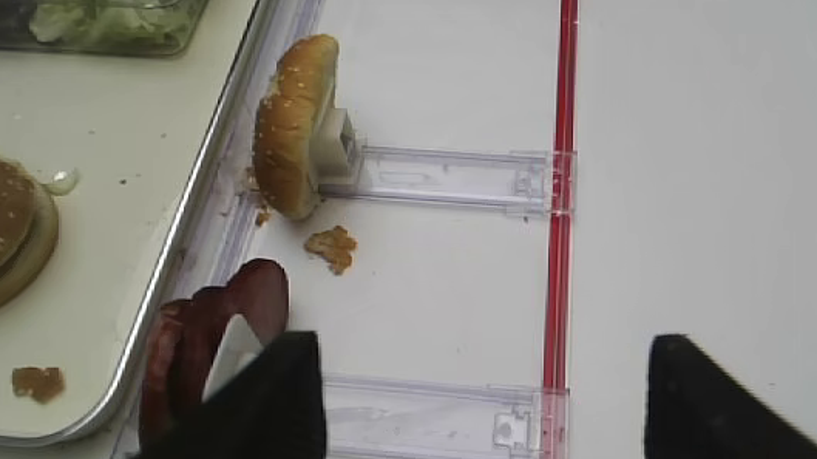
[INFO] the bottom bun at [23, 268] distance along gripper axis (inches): 8.8
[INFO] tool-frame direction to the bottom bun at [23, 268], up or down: down
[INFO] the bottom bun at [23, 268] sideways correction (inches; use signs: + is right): -8.6
